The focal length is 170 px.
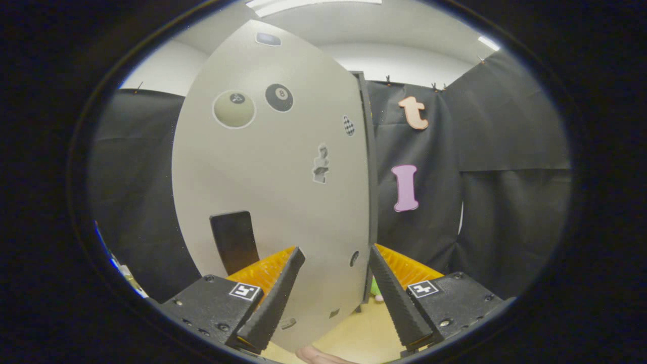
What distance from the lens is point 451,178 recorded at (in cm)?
88.8

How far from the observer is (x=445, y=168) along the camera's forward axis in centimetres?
89.5

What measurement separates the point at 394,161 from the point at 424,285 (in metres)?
0.987

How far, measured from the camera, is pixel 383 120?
0.953 m

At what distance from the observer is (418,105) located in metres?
0.902

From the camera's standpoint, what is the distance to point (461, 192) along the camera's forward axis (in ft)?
2.854

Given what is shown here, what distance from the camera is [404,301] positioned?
0.211 ft

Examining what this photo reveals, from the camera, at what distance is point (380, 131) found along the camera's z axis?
96.4 cm

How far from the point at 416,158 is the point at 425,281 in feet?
3.365

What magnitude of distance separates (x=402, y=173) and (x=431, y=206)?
32.0cm

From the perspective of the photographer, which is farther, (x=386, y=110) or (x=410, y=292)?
(x=386, y=110)

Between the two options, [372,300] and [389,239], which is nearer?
[372,300]

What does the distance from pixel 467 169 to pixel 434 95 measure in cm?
69.0

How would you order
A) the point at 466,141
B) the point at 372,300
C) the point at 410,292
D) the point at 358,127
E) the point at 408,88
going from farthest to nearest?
the point at 408,88
the point at 466,141
the point at 372,300
the point at 358,127
the point at 410,292

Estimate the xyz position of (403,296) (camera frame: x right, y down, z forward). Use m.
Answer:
(0.043, 0.072, 0.069)

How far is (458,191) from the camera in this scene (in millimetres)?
876

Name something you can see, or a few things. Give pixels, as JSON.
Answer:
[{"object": "dark rectangular handle plate", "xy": [233, 243]}]

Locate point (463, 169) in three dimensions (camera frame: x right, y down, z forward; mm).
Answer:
(893, -144, 823)
